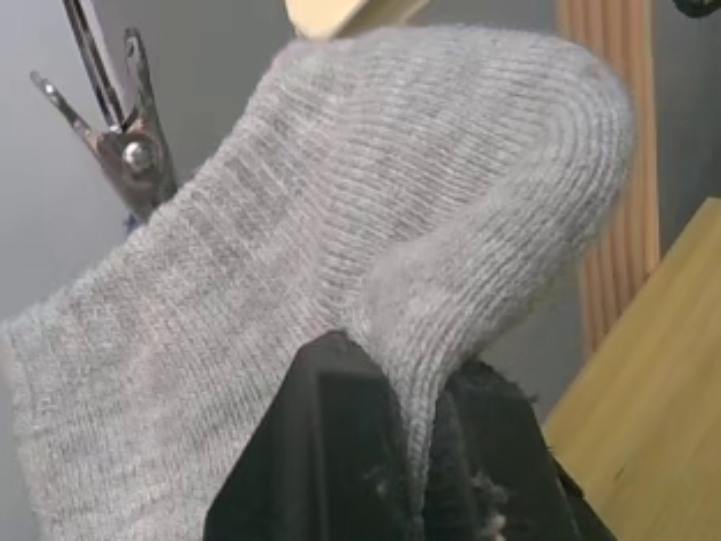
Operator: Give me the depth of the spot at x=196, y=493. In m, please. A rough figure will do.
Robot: 0.12
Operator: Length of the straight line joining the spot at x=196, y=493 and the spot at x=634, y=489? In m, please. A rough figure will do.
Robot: 0.32
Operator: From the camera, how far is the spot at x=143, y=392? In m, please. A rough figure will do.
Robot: 0.13
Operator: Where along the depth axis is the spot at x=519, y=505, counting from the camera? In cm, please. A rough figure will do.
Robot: 7
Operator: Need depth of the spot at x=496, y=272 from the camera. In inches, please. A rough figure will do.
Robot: 3
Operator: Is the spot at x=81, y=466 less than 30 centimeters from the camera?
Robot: Yep.
